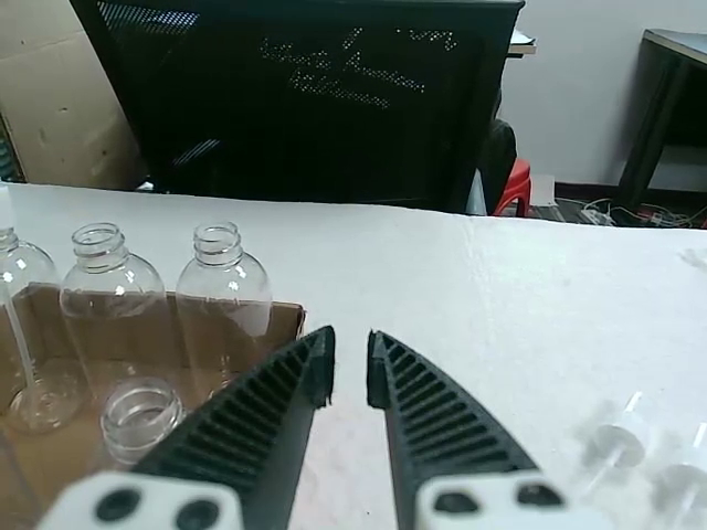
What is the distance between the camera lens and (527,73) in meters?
2.194

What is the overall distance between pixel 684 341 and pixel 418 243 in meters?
0.209

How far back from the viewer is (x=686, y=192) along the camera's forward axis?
2419 millimetres

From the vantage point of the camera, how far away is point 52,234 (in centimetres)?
41.3

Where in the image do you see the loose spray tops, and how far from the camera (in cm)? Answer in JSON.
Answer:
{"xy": [612, 442], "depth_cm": 25.6}

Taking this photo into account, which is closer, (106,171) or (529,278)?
(529,278)

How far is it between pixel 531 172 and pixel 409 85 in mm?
2087

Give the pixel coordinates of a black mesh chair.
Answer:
[299, 98]

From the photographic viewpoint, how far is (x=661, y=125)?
7.073 feet

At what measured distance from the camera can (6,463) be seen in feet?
0.783

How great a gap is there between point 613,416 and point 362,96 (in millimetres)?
432

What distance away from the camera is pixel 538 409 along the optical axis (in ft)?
0.948

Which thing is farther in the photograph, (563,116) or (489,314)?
(563,116)

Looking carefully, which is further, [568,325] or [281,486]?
[568,325]

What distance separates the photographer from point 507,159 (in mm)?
1406

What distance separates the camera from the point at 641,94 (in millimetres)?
2235

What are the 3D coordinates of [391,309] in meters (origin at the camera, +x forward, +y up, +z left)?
(0.358, -0.032, -0.019)

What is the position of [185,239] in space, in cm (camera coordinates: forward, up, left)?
(42.0, 2.2, 15.2)

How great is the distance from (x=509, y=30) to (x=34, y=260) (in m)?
0.443
